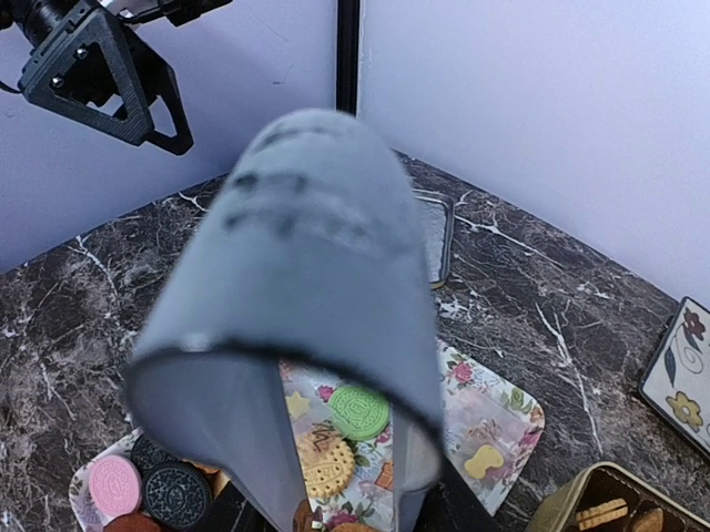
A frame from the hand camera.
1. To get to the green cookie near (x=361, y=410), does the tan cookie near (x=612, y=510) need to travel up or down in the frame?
Up.
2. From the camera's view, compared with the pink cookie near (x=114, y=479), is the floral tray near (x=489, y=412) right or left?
Right.
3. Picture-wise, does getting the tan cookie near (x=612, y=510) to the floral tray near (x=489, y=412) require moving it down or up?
Up.
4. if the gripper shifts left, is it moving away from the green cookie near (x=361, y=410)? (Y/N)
Y.
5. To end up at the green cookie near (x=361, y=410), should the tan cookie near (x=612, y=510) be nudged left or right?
Left.
